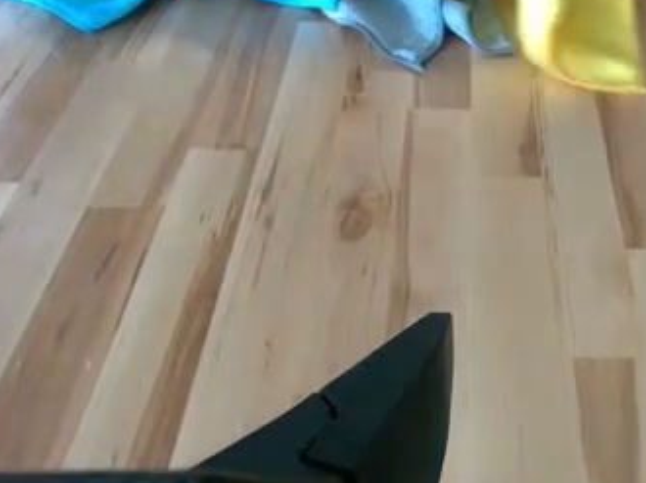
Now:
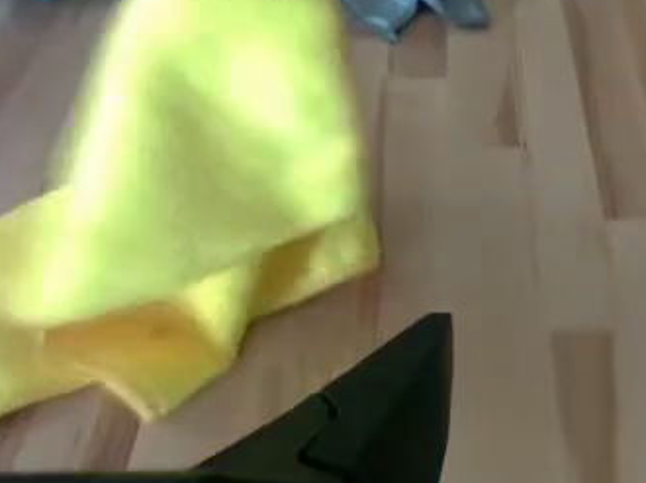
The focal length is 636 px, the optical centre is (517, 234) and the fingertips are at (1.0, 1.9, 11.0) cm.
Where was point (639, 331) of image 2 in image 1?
out of view
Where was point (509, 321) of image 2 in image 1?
[532, 346]
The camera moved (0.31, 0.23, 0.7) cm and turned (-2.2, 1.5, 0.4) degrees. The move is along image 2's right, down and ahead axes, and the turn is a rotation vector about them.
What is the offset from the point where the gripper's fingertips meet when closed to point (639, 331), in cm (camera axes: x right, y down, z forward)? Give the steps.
Match in image 1: out of view, so can't triangulate
Depth ≈ 31.8 cm
Right of the camera = (x - centre x) * depth / focal length = (639 - 517) * 31.8 / 636 = 6.1 cm
Down from the camera = (y - centre y) * depth / focal length = (331 - 234) * 31.8 / 636 = 4.8 cm
From the fingertips = (right, down, depth) - fingertips = (6.1, 4.8, 31.8) - (1.0, 1.9, 11.0) = (5.1, 2.9, 20.8) cm
If I closed now, would that point be between the fingertips? no
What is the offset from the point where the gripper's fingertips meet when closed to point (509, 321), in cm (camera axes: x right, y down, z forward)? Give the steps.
Match in image 1: (532, 346)
Lens distortion: small
Corrected for the turn = (532, 346) rotated by (2.2, -1.5, -0.4) degrees = (516, 321)
Shift in x = 516 - 509 = 7 px, too small to triangulate
Depth ≈ 31.5 cm
Right of the camera = (x - centre x) * depth / focal length = (509 - 517) * 31.5 / 636 = -0.4 cm
Down from the camera = (y - centre y) * depth / focal length = (321 - 234) * 31.5 / 636 = 4.3 cm
From the fingertips = (right, down, depth) - fingertips = (-0.4, 4.3, 31.5) - (1.0, 1.9, 11.0) = (-1.4, 2.4, 20.5) cm
If I closed now, would that point be between the fingertips? no
